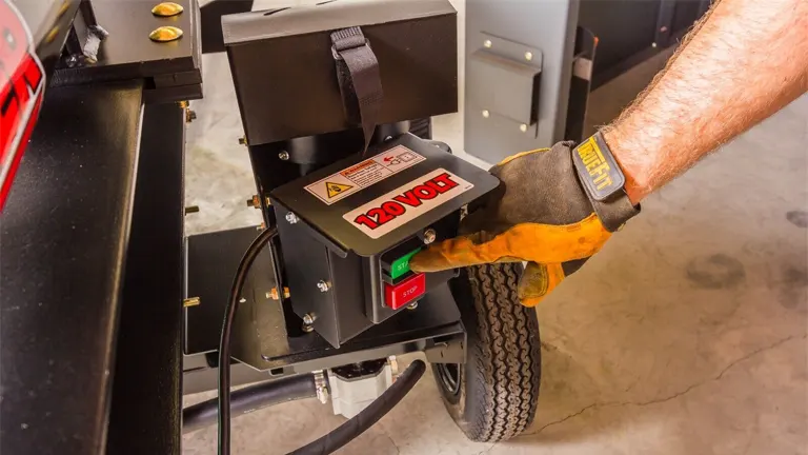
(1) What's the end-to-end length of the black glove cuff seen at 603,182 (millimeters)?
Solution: 90 mm.
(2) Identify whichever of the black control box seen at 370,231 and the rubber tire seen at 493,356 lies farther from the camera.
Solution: The rubber tire.
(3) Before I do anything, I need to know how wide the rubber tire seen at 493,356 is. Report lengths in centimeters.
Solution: 13 cm.
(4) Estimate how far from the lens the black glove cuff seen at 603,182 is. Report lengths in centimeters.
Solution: 94 cm.
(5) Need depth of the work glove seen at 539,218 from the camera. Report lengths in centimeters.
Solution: 97 cm.
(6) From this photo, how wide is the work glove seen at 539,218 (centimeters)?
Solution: 13 cm.
